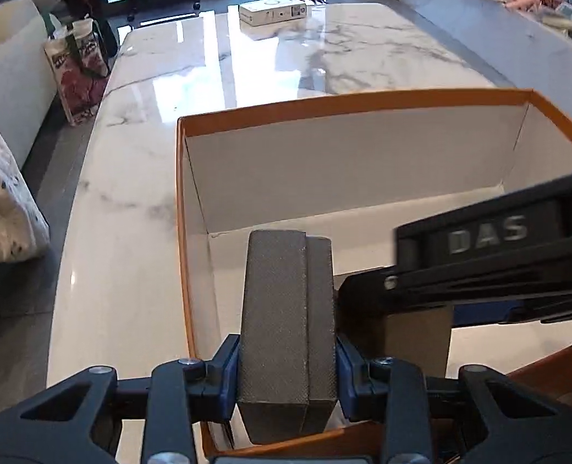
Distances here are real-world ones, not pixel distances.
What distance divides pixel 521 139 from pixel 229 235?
0.918 ft

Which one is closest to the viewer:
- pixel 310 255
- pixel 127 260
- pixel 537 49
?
pixel 310 255

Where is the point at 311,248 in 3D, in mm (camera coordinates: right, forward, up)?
(10, 157, -6)

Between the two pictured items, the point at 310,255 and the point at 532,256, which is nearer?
the point at 532,256

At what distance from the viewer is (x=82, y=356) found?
26.7 cm

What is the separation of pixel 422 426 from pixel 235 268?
25.8 cm

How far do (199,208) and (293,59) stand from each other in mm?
380

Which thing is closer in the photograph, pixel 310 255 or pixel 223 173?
pixel 310 255

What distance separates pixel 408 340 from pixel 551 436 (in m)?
0.114

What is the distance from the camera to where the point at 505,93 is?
0.944 ft

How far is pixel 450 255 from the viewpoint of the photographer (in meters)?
0.115

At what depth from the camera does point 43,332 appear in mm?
711

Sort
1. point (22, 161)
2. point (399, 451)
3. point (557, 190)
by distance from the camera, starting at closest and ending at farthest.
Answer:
1. point (399, 451)
2. point (557, 190)
3. point (22, 161)

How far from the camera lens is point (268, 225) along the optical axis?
0.349 metres

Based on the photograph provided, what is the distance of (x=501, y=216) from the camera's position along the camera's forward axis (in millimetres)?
103

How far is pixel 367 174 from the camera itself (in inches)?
12.99

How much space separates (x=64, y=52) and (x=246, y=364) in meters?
1.354

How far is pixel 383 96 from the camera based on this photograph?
10.92 inches

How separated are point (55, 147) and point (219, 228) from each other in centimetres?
110.9

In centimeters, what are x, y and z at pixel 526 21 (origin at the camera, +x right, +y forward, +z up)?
(90.8, 122.5, 81.8)

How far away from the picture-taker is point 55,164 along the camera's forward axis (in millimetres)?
1105

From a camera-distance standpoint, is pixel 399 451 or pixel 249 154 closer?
pixel 399 451

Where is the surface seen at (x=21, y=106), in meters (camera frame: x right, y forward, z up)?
(-0.714, 0.907, 0.347)
